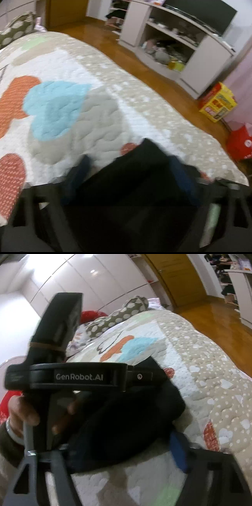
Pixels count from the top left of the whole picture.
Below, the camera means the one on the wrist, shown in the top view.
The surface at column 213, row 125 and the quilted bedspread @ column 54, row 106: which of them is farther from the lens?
surface at column 213, row 125

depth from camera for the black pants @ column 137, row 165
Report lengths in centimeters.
11.4

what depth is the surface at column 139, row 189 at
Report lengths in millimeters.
102

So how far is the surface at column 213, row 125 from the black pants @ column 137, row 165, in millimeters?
1198

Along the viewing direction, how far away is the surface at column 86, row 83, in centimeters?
15.4

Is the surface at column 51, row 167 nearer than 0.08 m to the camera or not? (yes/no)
No.

